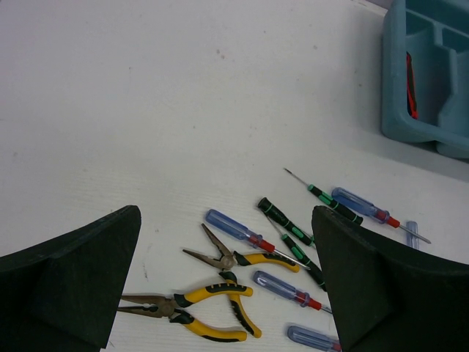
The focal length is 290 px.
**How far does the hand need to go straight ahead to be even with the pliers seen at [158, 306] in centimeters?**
1.4 cm

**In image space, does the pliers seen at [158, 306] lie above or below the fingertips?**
below

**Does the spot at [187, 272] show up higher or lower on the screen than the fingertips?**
lower

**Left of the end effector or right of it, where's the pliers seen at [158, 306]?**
left

